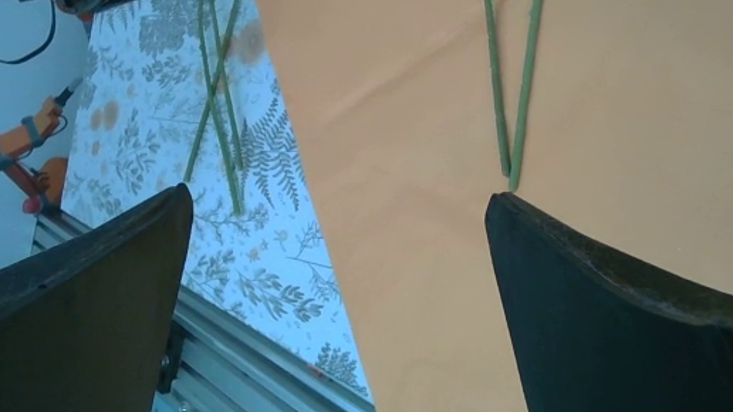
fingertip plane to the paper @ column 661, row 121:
4.6in
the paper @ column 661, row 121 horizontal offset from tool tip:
right by 6.8in
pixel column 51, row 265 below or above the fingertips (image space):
below
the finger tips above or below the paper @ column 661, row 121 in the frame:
below
